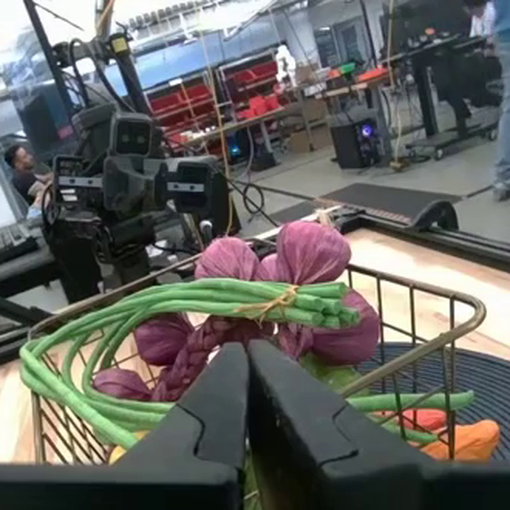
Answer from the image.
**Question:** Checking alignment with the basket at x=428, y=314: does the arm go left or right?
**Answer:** Right.

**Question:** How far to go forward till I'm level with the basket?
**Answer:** Approximately 32.1 cm.

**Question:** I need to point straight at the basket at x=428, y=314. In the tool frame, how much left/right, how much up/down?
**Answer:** Right by 20.2 cm / down by 13.7 cm.

